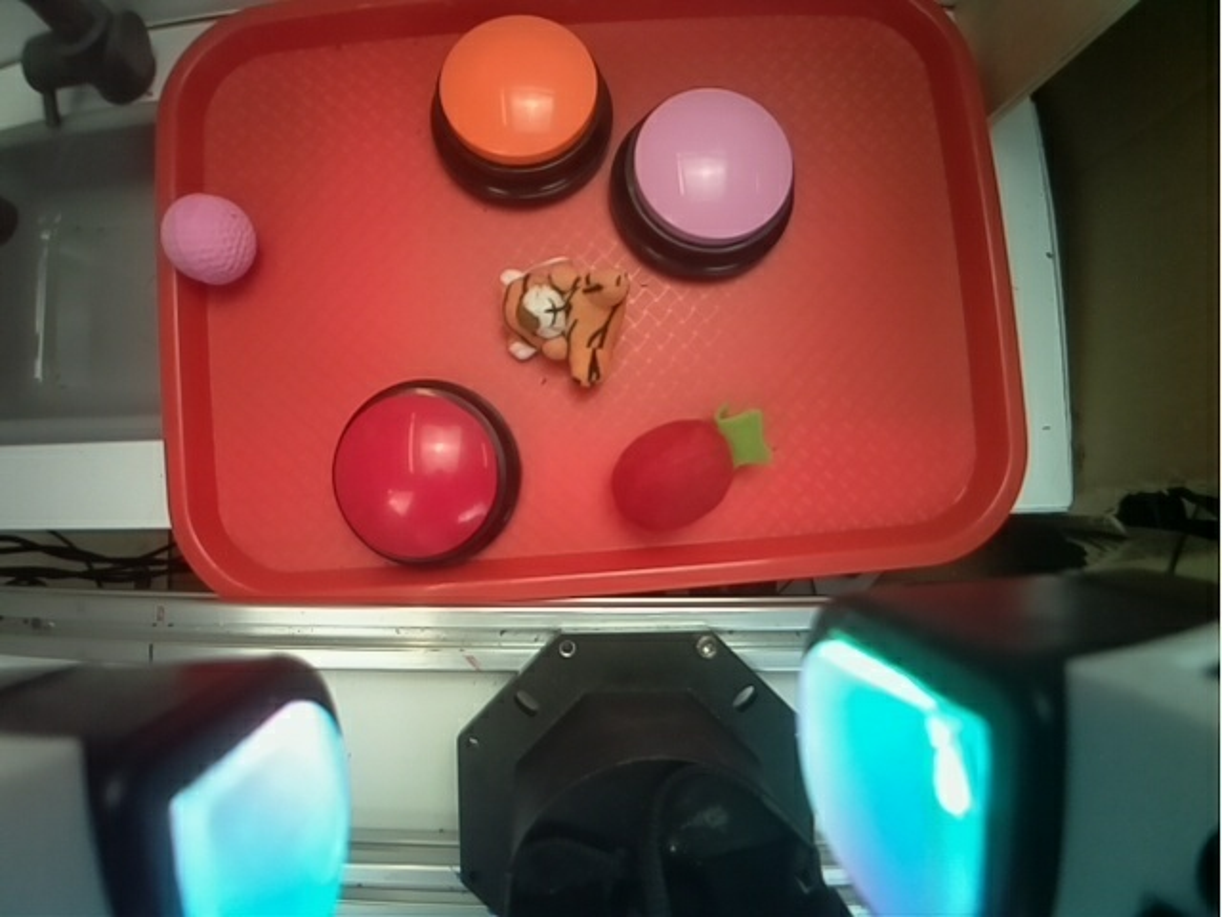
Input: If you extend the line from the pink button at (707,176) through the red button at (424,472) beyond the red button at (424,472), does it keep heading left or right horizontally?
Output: Left.
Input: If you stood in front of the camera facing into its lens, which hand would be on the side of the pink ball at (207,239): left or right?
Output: Right.
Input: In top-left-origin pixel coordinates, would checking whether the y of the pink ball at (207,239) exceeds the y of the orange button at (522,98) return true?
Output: Yes.
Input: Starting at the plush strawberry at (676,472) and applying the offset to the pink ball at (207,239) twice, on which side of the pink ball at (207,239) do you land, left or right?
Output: Left.
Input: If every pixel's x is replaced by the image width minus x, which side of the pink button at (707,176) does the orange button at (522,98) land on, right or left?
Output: Right.
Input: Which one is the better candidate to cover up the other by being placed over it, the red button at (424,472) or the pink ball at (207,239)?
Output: The red button.
